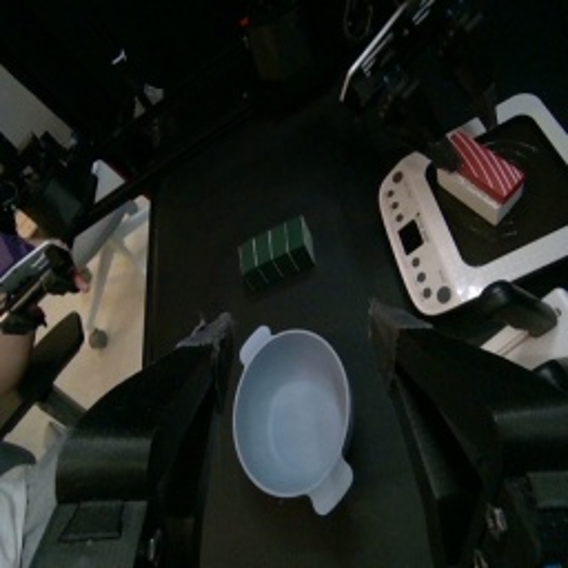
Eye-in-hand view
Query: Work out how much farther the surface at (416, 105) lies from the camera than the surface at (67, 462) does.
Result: 0.259 m
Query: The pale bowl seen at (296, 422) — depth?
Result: 0.372 m
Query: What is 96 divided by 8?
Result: 12
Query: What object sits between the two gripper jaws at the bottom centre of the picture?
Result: It is a bowl with two small handles.
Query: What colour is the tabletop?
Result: Black
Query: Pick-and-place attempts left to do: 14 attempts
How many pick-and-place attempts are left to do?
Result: 14 attempts
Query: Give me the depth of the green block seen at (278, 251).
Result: 0.435 m
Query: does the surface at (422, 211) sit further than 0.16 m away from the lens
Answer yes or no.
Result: yes
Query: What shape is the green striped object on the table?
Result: It is a rectangular block.
